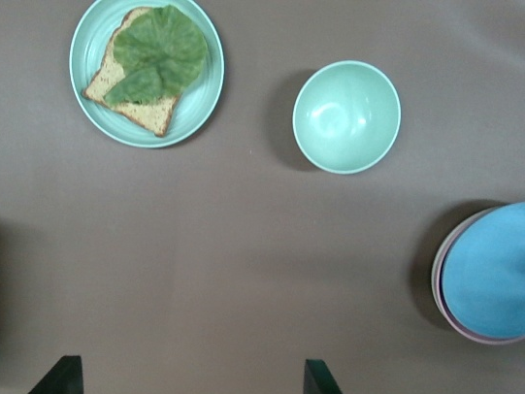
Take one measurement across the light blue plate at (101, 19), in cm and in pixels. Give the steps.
Physical span ~ 19.7 cm
Opposite edges: (71, 73), (223, 73)
Span in the image = 223 - 71 = 152 px
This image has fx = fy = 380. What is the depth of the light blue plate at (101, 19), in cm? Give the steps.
Depth = focal length * physical span / span in the image = 380 * 19.7 / 152 = 49.2 cm
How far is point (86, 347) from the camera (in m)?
0.58
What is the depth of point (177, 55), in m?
0.47
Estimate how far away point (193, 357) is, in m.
0.58
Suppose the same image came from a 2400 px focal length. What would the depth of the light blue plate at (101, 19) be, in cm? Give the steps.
Depth = focal length * physical span / span in the image = 2400 * 19.7 / 152 = 311.1 cm
